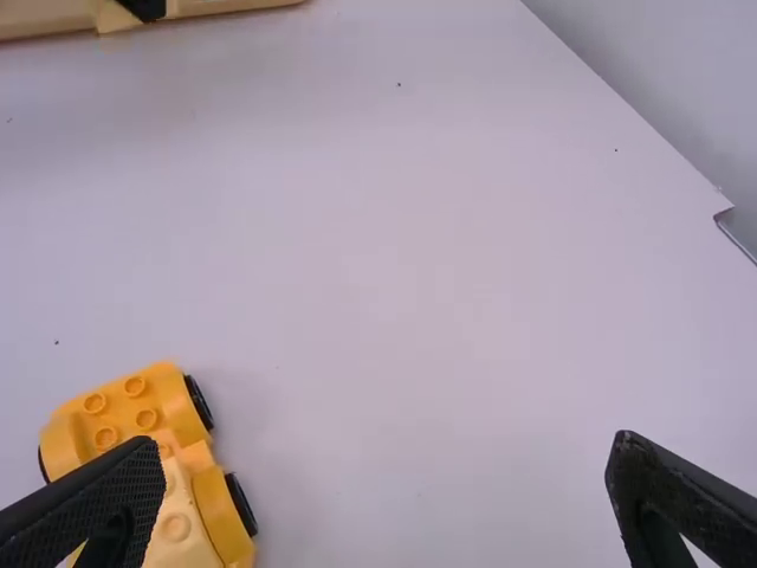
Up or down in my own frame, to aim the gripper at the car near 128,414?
The gripper should go down.

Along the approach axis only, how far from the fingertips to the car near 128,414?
Roughly 7.9cm.

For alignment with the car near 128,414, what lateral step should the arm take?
Maybe 10.6cm left.

